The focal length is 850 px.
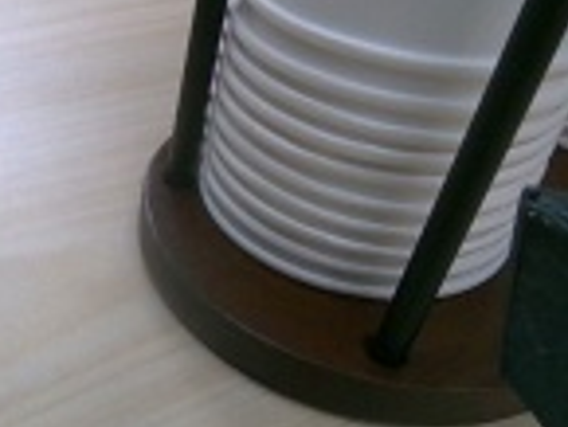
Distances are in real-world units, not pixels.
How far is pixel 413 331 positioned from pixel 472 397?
1.8 cm

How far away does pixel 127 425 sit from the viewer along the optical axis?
0.519ft

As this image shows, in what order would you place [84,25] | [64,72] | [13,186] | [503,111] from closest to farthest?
[503,111]
[13,186]
[64,72]
[84,25]

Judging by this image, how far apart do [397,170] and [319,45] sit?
28 millimetres

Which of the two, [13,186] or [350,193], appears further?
[13,186]

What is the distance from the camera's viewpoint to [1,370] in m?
0.161

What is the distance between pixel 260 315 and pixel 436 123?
1.95 inches

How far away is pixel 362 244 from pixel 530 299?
0.254 ft

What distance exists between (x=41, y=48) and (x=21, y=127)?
49 millimetres

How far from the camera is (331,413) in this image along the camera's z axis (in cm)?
17.2

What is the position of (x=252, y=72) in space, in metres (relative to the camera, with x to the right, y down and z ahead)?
(-0.007, -0.028, 0.168)

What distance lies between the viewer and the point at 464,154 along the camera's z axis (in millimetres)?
140

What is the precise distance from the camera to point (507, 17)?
0.493 feet

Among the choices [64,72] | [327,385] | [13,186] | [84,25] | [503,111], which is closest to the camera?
[503,111]

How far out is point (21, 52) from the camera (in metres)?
0.265

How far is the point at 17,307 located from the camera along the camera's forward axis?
17.5cm

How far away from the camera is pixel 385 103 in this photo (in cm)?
15.6

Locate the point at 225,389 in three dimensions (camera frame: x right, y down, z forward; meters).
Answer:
(-0.012, 0.035, 0.171)

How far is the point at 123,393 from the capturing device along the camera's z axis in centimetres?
16.4

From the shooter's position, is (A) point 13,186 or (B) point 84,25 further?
(B) point 84,25

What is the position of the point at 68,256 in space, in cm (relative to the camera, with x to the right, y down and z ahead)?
(-5.0, 1.0, 19.2)

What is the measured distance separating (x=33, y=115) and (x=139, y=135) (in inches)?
1.24

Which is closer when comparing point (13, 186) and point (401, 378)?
point (401, 378)
